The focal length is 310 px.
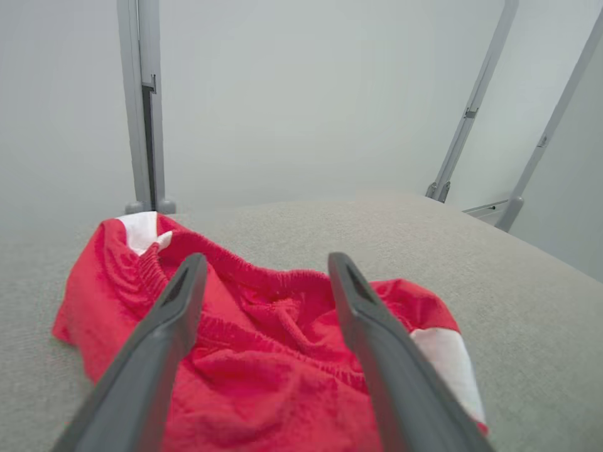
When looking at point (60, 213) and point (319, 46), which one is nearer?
point (60, 213)

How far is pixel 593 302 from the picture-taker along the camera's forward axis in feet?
1.345

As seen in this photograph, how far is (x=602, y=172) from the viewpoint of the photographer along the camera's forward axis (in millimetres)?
914

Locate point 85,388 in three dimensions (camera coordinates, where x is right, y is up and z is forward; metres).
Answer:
(-0.129, -0.097, 0.166)

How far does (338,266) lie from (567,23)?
1.356m

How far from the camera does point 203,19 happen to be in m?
0.583

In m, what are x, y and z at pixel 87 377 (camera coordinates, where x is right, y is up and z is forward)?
(-0.132, -0.094, 0.173)

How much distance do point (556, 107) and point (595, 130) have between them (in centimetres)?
18.8

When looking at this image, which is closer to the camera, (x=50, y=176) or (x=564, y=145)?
(x=50, y=176)

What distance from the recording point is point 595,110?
91.9 centimetres

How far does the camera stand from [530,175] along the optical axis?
1.086 metres

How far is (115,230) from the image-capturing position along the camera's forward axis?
20.3cm

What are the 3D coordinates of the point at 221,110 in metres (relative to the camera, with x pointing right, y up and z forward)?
(-0.179, 0.262, 0.686)

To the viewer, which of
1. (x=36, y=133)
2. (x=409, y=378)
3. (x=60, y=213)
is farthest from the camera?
(x=60, y=213)

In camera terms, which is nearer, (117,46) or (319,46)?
(117,46)

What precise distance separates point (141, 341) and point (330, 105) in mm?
833

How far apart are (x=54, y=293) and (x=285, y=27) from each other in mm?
678

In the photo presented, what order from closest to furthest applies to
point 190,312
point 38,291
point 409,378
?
point 409,378, point 190,312, point 38,291

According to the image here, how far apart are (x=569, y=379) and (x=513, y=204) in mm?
1030

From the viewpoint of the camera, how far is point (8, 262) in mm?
248

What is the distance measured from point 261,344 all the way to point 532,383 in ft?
0.805

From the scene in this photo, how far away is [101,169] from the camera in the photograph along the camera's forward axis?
606 millimetres

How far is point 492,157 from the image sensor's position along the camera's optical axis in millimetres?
1201
